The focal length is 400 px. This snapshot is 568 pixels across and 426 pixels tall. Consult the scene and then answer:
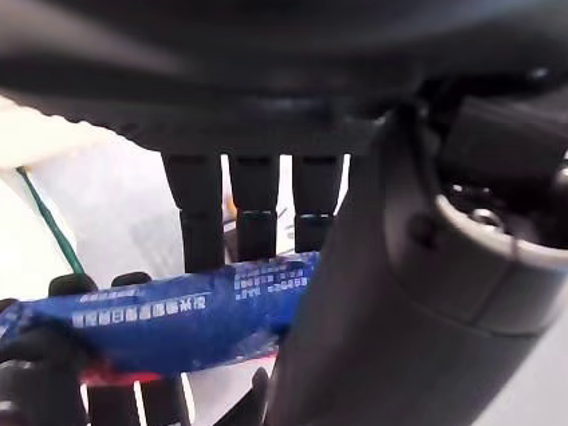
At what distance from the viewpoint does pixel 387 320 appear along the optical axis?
59 mm

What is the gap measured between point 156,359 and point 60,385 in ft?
0.115

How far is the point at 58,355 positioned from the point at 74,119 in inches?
2.56

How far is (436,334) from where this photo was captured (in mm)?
55

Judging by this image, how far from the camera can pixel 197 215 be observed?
141 millimetres

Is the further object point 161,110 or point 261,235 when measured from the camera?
point 261,235

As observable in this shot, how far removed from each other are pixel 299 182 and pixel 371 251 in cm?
8.2

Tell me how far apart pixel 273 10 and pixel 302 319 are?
0.175 feet

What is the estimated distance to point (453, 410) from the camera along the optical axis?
6.2 cm

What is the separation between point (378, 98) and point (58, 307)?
114 mm

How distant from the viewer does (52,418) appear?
79 millimetres

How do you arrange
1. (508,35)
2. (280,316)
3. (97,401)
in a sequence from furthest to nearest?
(97,401)
(280,316)
(508,35)

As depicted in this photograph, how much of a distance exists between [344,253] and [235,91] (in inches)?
1.17

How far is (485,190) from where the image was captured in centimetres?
5.4

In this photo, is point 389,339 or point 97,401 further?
point 97,401

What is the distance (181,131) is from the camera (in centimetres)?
7.2

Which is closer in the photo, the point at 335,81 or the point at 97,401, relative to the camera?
the point at 335,81

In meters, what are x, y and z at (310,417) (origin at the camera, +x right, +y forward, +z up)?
(0.005, 0.076, -0.040)

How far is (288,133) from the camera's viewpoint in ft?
0.228

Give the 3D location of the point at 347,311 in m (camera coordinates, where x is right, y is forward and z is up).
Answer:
(0.010, 0.064, -0.016)

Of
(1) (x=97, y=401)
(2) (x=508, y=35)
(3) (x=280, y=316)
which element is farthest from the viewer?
(1) (x=97, y=401)

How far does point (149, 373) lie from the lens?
0.414 ft

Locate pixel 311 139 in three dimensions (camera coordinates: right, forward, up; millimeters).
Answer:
(5, 71, 13)
